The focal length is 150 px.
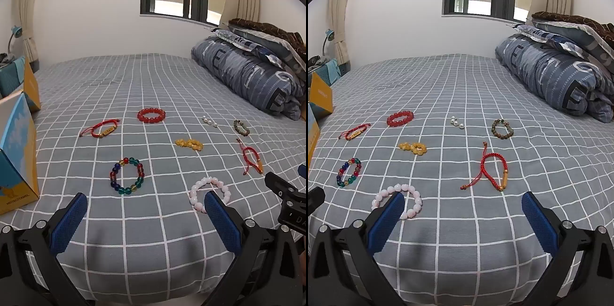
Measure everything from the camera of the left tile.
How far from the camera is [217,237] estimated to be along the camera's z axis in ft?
0.52

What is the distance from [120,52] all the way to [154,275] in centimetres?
133.9

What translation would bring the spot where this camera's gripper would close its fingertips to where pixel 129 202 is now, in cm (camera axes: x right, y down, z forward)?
(-2.7, 3.4, 6.7)

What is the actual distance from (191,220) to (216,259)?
6.8cm

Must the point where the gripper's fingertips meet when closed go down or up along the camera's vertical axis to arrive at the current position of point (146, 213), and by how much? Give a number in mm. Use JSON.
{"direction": "down", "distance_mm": 46}

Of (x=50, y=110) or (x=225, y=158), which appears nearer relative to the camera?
(x=225, y=158)

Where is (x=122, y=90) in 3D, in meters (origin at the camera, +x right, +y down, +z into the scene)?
(-0.121, -0.252, 0.537)

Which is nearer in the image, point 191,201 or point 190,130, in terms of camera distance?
point 191,201

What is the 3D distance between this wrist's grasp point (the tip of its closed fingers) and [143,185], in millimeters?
94

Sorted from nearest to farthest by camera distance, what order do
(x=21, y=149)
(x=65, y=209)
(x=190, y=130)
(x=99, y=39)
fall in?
(x=65, y=209) → (x=21, y=149) → (x=190, y=130) → (x=99, y=39)

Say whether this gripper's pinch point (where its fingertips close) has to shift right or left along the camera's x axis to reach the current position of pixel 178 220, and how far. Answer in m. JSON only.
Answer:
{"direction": "right", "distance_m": 0.042}

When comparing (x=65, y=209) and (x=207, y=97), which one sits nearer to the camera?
(x=65, y=209)

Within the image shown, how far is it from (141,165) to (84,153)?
0.11 meters

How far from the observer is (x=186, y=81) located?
71.3cm

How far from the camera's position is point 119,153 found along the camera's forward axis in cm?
26.7

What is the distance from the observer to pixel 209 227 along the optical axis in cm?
17.0

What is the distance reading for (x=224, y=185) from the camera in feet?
0.76

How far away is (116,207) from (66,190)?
0.300 ft

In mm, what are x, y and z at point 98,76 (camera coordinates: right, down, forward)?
(-307, -444, 709)

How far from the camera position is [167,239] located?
158mm

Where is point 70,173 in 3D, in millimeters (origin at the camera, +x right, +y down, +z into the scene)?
(-144, 36, 223)

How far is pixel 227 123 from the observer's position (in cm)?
38.8

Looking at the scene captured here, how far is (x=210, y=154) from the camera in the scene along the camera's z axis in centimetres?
28.7

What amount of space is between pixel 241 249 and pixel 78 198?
109mm

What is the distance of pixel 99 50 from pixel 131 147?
1156 mm

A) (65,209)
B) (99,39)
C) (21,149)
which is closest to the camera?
(65,209)

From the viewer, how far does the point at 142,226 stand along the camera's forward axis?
170mm
